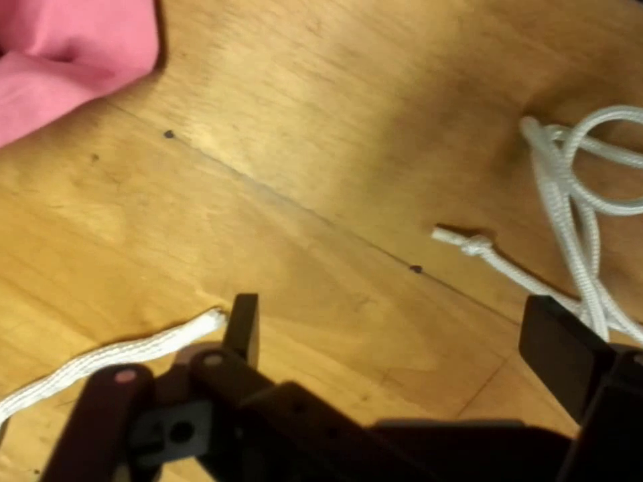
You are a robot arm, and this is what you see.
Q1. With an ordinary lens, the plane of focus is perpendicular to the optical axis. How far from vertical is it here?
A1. around 66°

